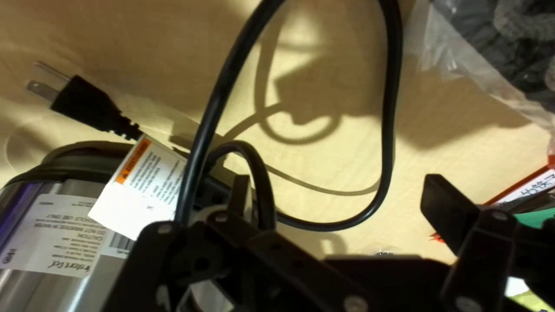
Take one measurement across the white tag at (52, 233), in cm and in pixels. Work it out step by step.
Physical span ≈ 6.1 cm
Opposite edges: (16, 229), (103, 239)
Span in pixels = sqrt((103 - 16)^2 + (239 - 229)^2) = 88 px
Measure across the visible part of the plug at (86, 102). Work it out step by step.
Physical span ≈ 2.9 cm
Opposite edges: (78, 121), (94, 85)
Span in pixels = sqrt((94 - 78)^2 + (121 - 85)^2) = 39 px
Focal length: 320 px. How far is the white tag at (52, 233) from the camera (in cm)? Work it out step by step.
Distance = focal length * physical span / span in pixels = 320 * 6.1 / 88 = 22.2 cm
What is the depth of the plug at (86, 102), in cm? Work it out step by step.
Distance = focal length * physical span / span in pixels = 320 * 2.9 / 39 = 23.8 cm
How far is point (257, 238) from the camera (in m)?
0.096
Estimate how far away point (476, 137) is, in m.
0.227
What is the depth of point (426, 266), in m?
0.094
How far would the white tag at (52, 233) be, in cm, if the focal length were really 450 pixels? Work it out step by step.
Distance = focal length * physical span / span in pixels = 450 * 6.1 / 88 = 31.2 cm
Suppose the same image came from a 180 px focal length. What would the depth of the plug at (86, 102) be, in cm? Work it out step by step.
Distance = focal length * physical span / span in pixels = 180 * 2.9 / 39 = 13.4 cm
